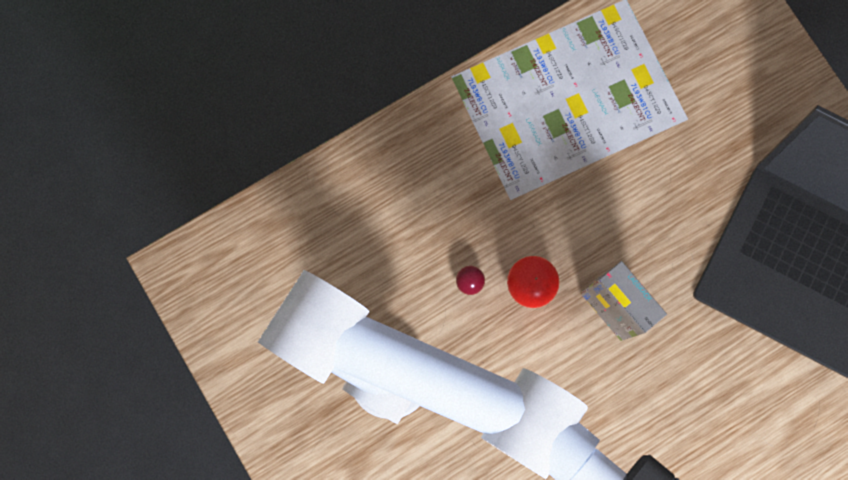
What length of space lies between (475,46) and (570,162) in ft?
2.996

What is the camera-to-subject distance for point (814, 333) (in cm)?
152.5

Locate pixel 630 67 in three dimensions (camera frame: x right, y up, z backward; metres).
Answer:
(0.314, 0.262, -1.599)

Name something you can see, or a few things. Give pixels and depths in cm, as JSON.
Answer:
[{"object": "box", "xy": [623, 302], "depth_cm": 137.3}, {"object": "ball", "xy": [470, 280], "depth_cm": 150.5}]

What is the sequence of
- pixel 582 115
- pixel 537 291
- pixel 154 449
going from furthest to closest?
pixel 154 449
pixel 582 115
pixel 537 291

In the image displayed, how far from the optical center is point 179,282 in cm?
154.6

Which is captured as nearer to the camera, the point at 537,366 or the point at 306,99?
the point at 537,366

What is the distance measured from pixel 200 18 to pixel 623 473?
163.6 cm

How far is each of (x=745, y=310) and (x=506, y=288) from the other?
348 mm

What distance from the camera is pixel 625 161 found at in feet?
5.172

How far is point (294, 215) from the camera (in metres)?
1.562

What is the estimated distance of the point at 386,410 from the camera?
1363mm

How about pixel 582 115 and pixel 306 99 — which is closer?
pixel 582 115

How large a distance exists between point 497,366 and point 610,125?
40.1cm

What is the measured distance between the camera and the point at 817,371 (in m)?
1.529

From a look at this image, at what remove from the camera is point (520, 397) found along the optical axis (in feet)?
3.928

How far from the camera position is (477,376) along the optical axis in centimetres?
119.0

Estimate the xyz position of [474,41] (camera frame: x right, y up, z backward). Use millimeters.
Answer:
(116, 457, -2423)
